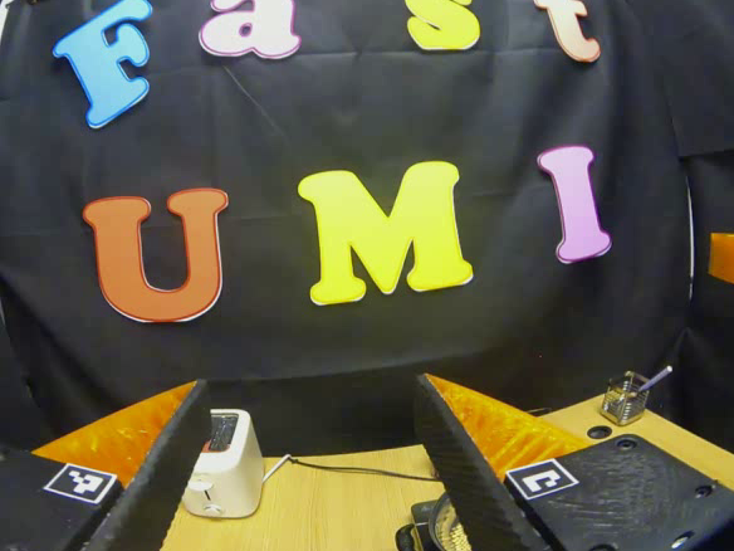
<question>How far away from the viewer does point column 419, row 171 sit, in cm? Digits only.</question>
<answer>72</answer>
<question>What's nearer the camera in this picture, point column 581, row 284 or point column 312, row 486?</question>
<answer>point column 312, row 486</answer>
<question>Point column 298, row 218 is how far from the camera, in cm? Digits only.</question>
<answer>71</answer>
